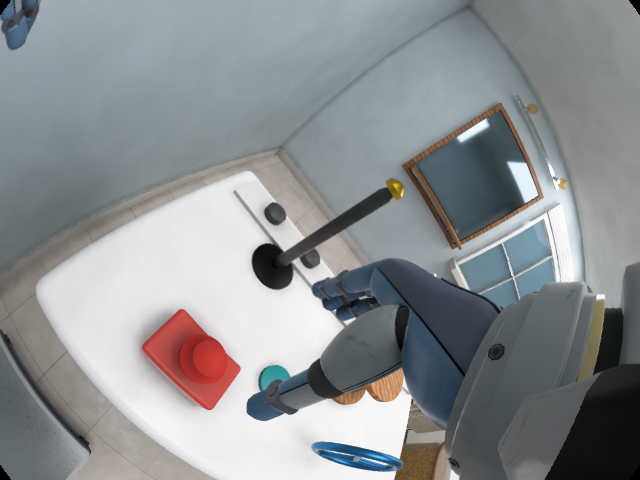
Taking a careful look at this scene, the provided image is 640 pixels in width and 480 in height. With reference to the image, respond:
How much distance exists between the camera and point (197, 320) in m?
0.34

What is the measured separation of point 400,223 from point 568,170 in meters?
1.96

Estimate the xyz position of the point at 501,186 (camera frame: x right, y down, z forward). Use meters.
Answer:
(1.670, -0.492, 1.681)

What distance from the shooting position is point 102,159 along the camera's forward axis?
0.59 metres

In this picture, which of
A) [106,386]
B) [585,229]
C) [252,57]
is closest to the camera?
[106,386]

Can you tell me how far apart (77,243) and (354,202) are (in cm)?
229.2

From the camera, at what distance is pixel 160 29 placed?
1.143 ft

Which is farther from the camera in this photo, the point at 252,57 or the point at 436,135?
the point at 436,135

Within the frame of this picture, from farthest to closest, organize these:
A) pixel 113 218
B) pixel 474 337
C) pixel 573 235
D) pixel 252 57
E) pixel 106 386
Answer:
pixel 573 235
pixel 113 218
pixel 252 57
pixel 106 386
pixel 474 337

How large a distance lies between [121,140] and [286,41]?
811 millimetres

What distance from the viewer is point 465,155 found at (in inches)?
67.32

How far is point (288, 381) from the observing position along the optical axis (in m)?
0.09

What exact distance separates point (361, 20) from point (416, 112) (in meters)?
1.07

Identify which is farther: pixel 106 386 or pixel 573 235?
pixel 573 235

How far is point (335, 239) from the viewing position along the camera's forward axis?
2.48 m

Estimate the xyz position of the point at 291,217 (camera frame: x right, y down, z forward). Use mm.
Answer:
(-255, -201, 2093)

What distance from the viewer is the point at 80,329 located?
0.601ft

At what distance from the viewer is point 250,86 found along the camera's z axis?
978mm

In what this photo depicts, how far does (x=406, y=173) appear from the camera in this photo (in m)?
2.04

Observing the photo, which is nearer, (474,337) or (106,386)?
(474,337)

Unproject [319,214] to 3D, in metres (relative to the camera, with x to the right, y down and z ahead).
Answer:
(-0.005, -0.269, 2.473)

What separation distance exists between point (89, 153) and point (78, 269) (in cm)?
65.4

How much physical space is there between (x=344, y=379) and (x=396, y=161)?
2.21 meters
